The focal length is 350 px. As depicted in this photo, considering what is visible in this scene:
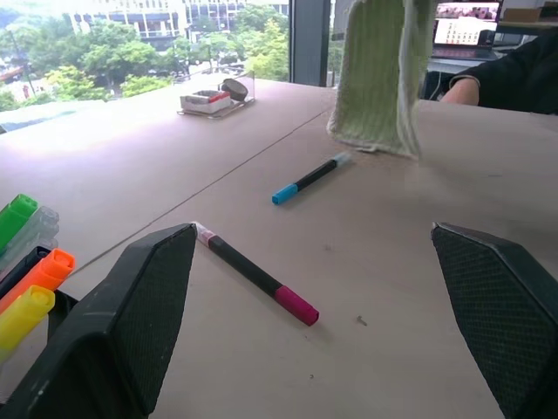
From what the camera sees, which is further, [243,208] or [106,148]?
[106,148]

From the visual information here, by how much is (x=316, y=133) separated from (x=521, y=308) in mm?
460

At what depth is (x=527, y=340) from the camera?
0.063 metres

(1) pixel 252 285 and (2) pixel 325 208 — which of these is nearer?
(1) pixel 252 285

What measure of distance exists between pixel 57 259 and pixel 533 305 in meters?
0.147

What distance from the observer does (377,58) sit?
36.9 centimetres

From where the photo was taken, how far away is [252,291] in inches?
9.16

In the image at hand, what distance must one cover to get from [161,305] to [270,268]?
0.180m

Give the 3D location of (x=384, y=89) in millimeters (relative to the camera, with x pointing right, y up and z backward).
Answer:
(119, 137, -387)

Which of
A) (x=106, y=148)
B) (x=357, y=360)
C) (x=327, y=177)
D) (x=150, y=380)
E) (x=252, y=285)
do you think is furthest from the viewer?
(x=106, y=148)

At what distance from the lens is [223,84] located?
63.0 centimetres

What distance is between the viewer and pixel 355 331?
205mm

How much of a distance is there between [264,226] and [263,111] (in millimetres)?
362

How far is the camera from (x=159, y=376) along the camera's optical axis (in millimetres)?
73

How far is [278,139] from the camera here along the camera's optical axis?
0.486 meters

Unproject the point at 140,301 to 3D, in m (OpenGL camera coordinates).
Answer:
(-0.026, -0.018, -0.066)

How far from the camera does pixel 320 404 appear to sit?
167mm
